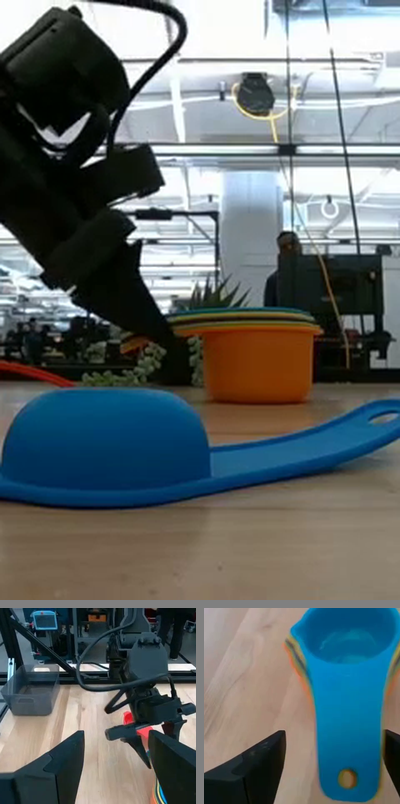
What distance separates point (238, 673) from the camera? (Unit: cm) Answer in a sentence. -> The camera is 20.9 centimetres from point (238, 673).
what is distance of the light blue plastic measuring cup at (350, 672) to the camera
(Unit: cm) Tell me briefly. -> 9.8 centimetres.
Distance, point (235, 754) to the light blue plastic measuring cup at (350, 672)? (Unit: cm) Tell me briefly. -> Estimated: 12.6 centimetres.
